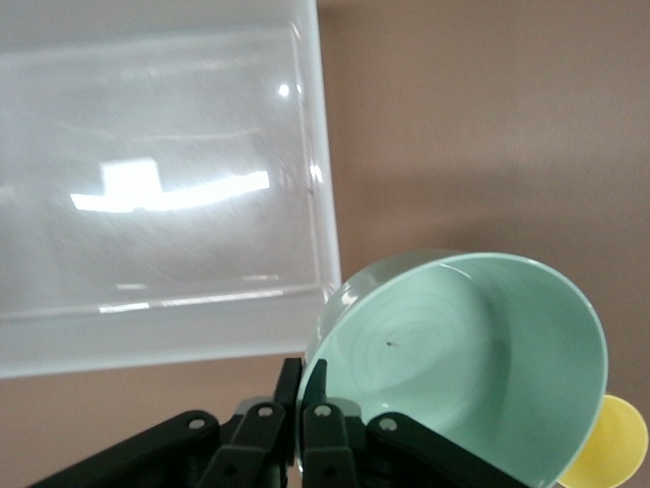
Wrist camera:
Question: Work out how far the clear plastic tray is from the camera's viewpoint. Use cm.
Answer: The depth is 32.2cm.

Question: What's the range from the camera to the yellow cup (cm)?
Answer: The yellow cup sits about 29.4cm away.

